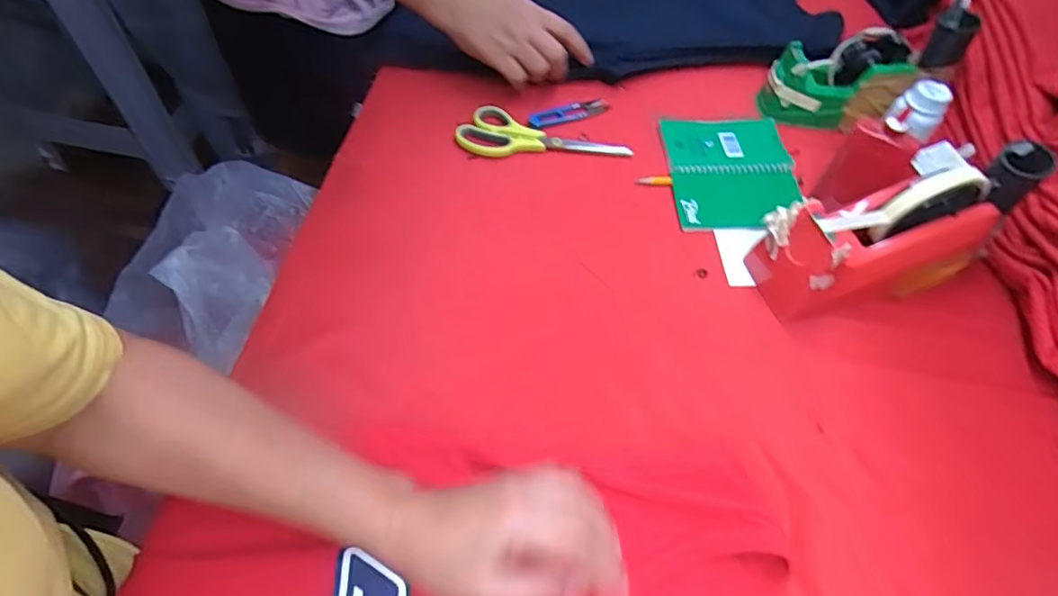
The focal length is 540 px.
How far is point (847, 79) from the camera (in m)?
0.578
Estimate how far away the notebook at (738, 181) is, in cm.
58.1
